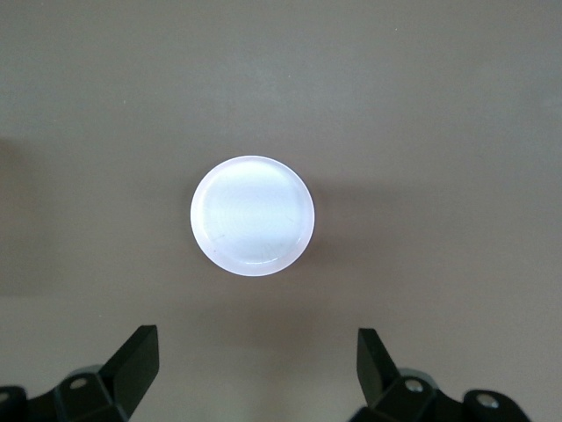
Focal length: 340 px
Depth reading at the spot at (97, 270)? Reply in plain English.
It's about 544 millimetres away.
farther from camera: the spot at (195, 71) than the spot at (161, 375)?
Nope
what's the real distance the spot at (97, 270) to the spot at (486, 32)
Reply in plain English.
I get 676 millimetres.
